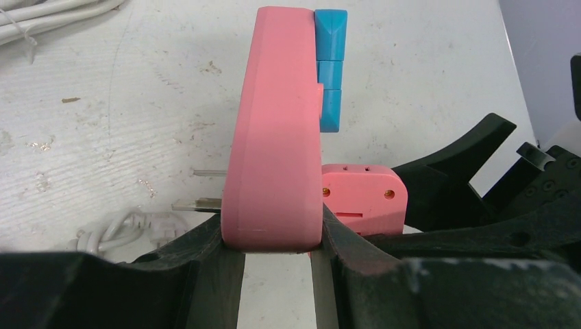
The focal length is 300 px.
Depth to pixel x=436, y=174, please. Round it.
The photo places pixel x=436, y=174 at a depth of 0.21 metres.
What's the distance to pixel x=207, y=41 from the camera position? Round it.
The distance between the lens and pixel x=207, y=41 is 0.30 metres.
What is the depth value of pixel x=223, y=308? Round it.
As far as I can tell, pixel x=223, y=308 is 0.10 metres from the camera.
Need depth of pixel x=29, y=63 from the camera. Round it.
Pixel x=29, y=63 has a depth from the camera of 0.23 metres.
When you look at this photo, can you tell me which of the two, pixel x=540, y=229 or pixel x=40, y=218, is positioned farther away from the camera that took it?
Comparing pixel x=540, y=229 with pixel x=40, y=218, the object at greater depth is pixel x=40, y=218.
